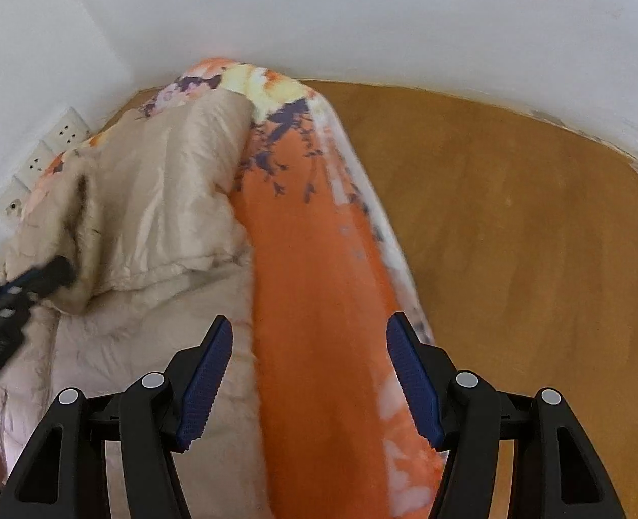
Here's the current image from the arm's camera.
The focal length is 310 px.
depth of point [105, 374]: 0.176 m
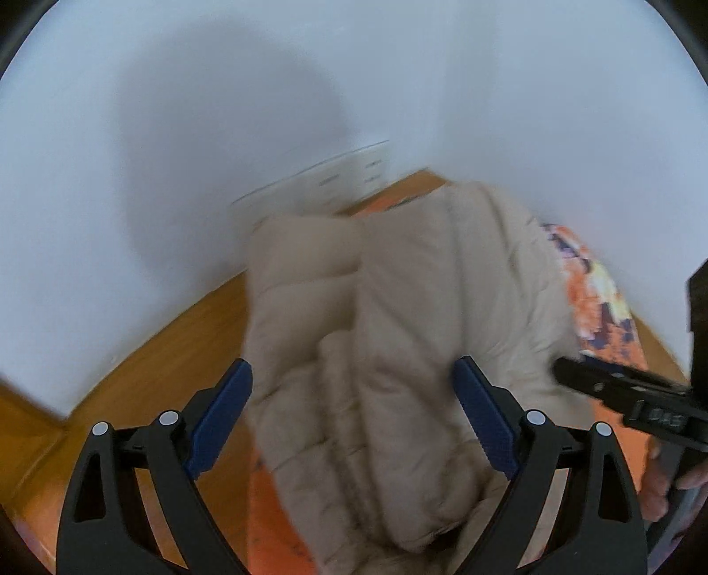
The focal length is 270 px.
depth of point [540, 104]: 0.282 m
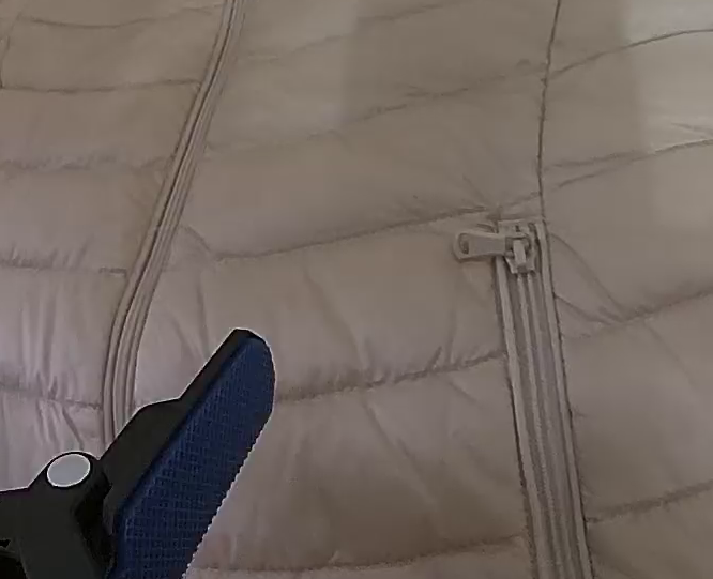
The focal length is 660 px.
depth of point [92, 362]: 0.212 m
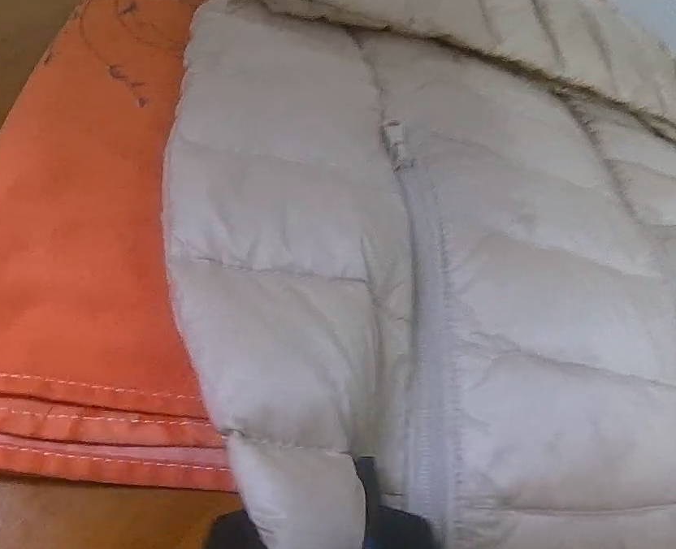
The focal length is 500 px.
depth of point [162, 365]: 0.127 m
